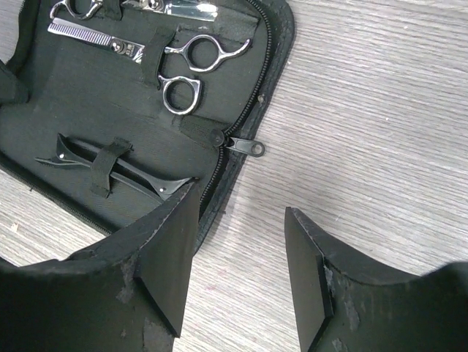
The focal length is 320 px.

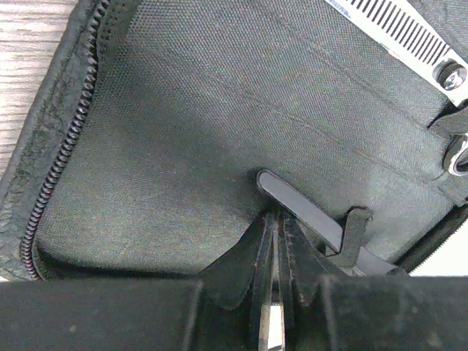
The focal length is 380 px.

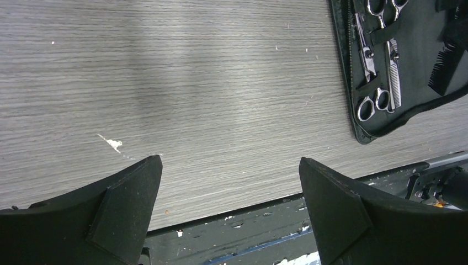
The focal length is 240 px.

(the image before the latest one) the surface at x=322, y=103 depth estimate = 120 mm
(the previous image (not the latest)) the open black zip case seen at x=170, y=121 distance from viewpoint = 107 mm
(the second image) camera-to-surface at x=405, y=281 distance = 33 mm
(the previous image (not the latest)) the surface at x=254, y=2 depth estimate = 92 mm
